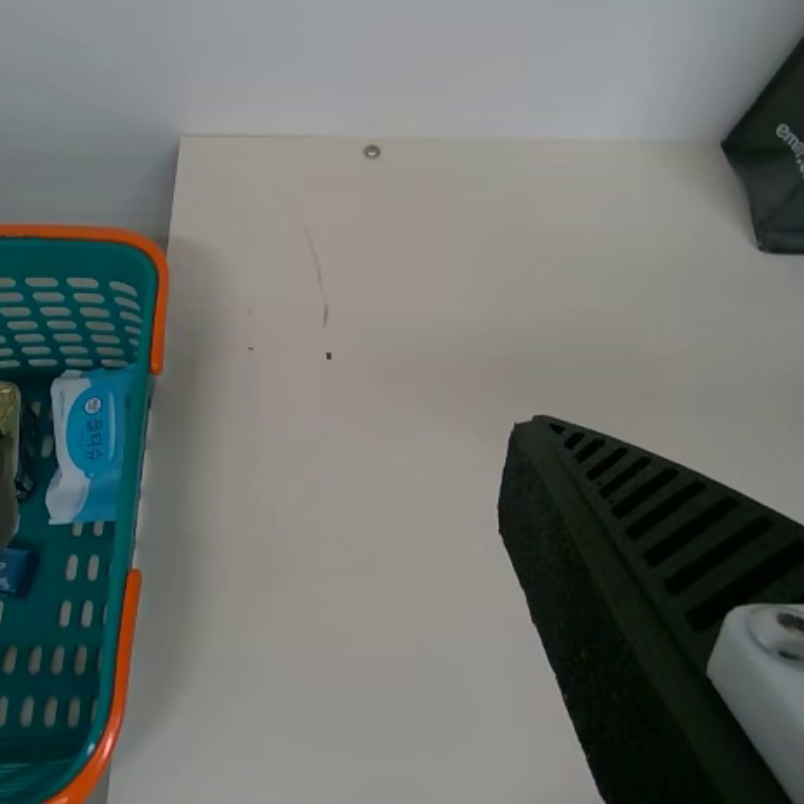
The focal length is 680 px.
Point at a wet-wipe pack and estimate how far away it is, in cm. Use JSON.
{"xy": [89, 403], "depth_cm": 58.1}
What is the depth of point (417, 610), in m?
0.423
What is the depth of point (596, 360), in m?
0.506
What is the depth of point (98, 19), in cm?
50.8
